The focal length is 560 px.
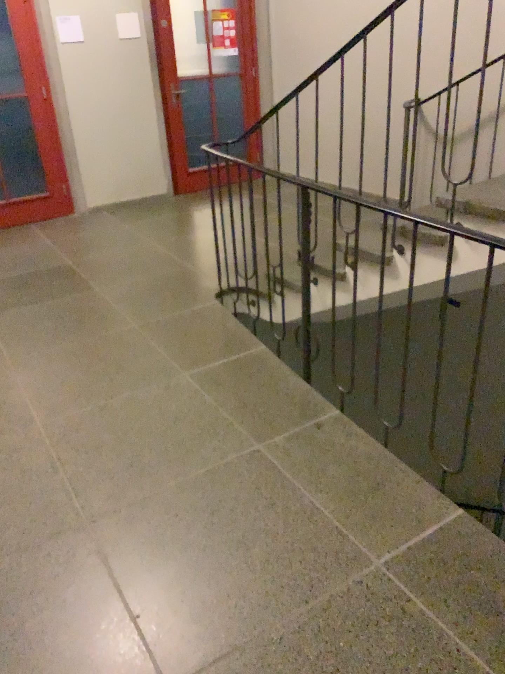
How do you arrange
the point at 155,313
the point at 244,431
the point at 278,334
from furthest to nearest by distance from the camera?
the point at 155,313
the point at 278,334
the point at 244,431

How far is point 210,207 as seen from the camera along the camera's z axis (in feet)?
11.1

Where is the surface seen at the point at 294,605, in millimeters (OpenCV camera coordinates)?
(121, 772, 1577)

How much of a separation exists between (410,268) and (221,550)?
1.14m

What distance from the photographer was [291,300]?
3.17 meters

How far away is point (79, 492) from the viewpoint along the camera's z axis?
2.03 meters

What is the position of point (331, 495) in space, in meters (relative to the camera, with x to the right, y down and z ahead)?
(0.28, 0.57, 1.95)

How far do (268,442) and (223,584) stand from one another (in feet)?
2.25

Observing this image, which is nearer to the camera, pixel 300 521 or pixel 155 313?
pixel 300 521

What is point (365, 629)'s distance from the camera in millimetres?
1509

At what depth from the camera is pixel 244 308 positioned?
10.9ft

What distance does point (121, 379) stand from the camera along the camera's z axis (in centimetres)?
273

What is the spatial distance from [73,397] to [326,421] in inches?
45.9

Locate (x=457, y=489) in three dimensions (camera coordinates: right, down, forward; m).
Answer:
(0.68, 0.53, 1.87)

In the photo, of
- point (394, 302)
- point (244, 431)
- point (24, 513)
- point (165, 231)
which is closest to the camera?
point (24, 513)

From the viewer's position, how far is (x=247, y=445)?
2.24 meters

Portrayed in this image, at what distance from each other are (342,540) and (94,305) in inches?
91.6

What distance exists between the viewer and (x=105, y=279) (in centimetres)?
394

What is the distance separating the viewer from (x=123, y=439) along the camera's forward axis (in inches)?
90.8

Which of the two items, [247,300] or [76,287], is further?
[76,287]

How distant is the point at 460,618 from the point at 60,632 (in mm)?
1092

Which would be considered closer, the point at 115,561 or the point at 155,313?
the point at 115,561

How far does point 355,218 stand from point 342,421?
0.83m
